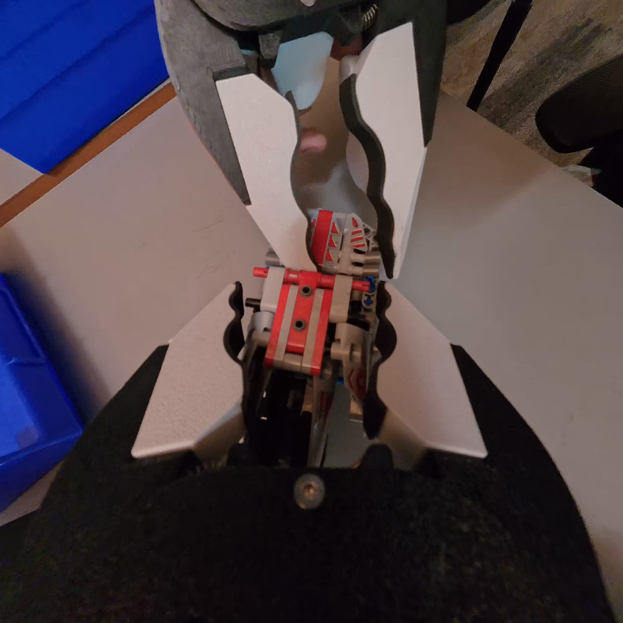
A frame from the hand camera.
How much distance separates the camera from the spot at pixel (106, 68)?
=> Depth: 24.5 cm.
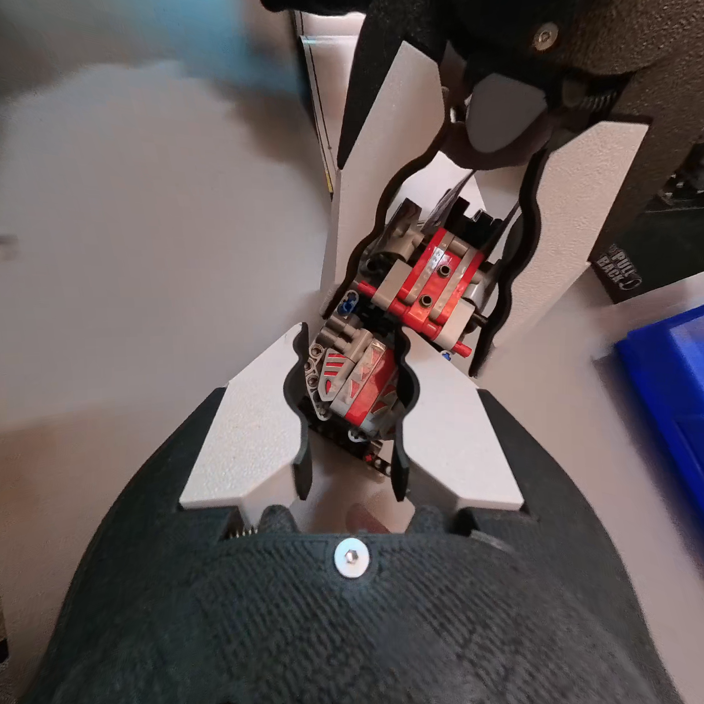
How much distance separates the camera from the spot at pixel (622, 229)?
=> Depth: 10.0 cm.
